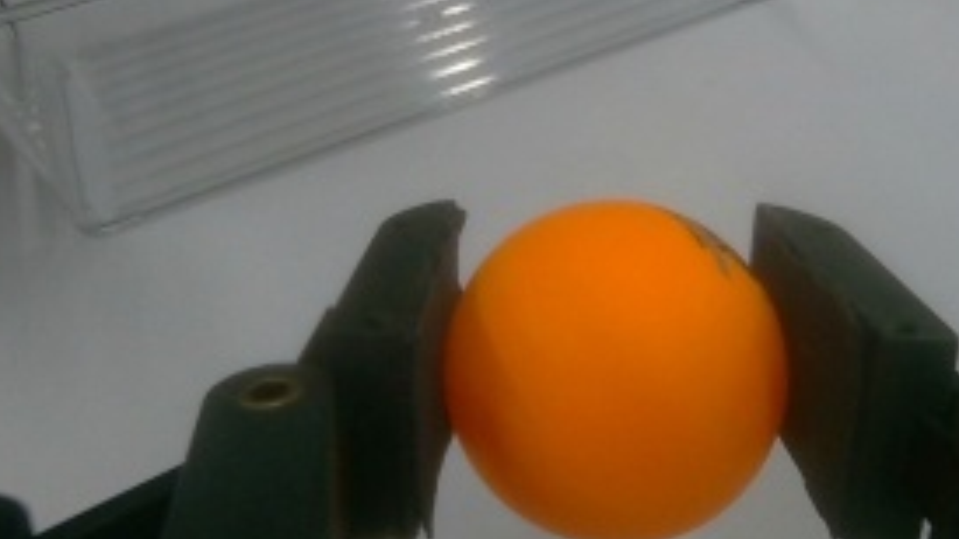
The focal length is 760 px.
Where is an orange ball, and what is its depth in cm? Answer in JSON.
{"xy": [614, 362], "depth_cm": 7.5}
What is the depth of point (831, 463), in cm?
7.4
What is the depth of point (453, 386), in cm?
8.2
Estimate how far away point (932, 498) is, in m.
0.069
